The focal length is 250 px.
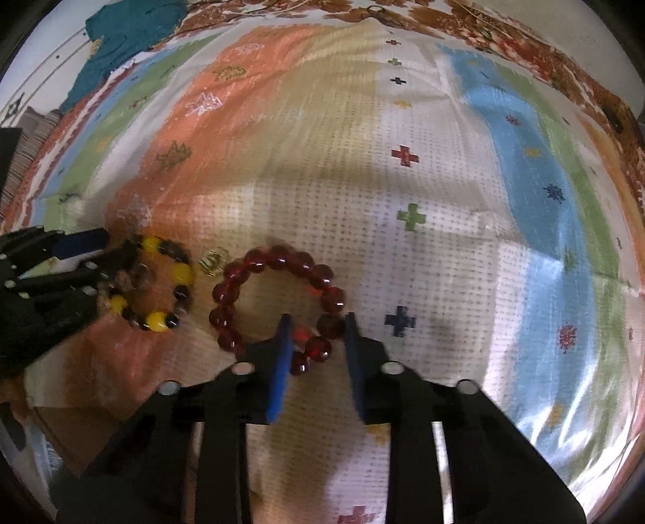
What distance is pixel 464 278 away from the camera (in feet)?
0.385

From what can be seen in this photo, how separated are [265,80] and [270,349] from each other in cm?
24.9

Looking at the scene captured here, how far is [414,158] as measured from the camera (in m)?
0.151

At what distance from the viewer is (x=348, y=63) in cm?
20.4

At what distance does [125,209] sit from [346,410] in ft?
0.650

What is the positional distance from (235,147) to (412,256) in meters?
0.142

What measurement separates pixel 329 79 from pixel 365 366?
0.789 feet

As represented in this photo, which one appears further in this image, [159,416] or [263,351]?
[263,351]

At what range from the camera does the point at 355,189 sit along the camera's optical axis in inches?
5.29

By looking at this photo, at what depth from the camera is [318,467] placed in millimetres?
93

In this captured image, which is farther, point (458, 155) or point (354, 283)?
point (458, 155)

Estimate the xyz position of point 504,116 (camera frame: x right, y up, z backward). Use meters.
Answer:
(0.201, 0.162, -0.179)

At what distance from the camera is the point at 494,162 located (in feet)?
0.495

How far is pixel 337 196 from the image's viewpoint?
13.4 cm

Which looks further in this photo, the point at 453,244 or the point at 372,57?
the point at 372,57

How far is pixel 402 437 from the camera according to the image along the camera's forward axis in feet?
0.156

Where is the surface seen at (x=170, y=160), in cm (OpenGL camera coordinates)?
(-12.7, 8.7, -16.7)

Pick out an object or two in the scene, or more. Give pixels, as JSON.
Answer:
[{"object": "red bracelet", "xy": [242, 274]}]
